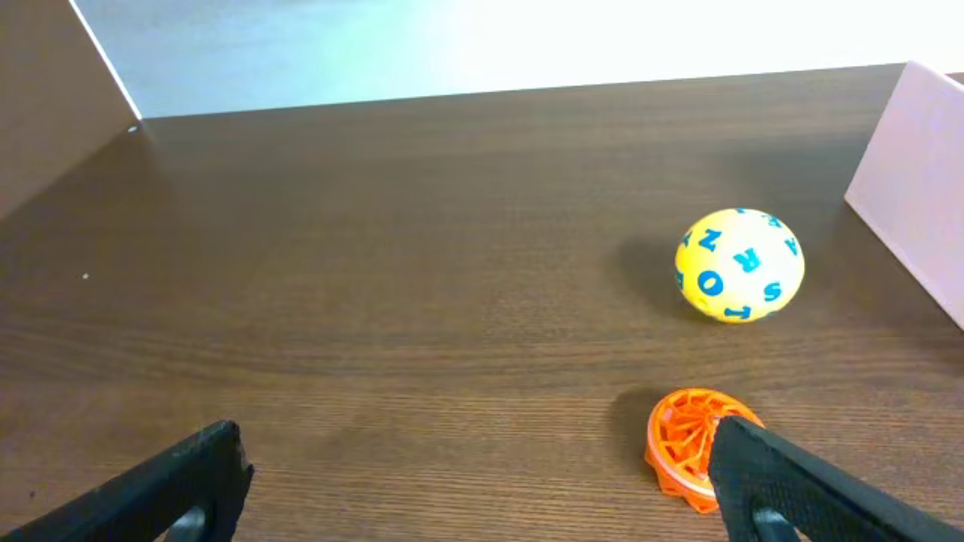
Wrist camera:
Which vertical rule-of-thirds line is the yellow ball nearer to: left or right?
right
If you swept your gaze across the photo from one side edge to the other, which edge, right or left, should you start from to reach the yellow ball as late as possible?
left
